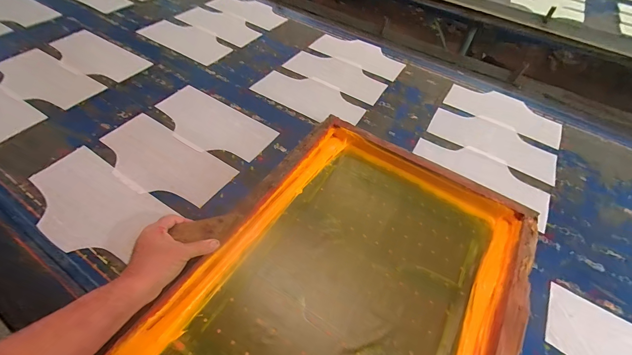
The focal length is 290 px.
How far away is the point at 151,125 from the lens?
29.05 inches

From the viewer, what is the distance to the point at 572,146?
81.6 cm

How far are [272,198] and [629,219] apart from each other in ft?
2.691

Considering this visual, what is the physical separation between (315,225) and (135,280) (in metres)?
0.318

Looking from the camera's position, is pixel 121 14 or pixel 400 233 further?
pixel 121 14

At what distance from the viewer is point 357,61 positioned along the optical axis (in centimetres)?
102.1

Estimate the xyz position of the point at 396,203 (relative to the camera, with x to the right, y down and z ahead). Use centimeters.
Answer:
(18.0, 5.9, 64.7)

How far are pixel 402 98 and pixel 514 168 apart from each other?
360 mm

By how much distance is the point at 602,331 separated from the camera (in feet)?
1.689

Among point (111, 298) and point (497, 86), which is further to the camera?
point (497, 86)

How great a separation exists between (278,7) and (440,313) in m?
1.404

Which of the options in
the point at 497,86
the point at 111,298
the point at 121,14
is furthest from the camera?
the point at 121,14

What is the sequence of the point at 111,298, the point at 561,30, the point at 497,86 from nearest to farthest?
1. the point at 111,298
2. the point at 497,86
3. the point at 561,30

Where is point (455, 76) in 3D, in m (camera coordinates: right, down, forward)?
(0.481, -0.346, 0.995)

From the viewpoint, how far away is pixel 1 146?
687 mm

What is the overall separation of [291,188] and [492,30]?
1.543 meters

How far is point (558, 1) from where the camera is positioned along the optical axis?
1594 millimetres

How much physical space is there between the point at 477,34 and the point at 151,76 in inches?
62.95

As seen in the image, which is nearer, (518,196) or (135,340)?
(135,340)

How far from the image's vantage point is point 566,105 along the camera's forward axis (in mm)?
977

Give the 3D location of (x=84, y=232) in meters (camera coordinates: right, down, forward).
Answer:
(-0.463, 0.111, 0.580)

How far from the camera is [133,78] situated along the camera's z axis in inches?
33.79

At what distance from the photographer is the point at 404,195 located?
66.5 centimetres
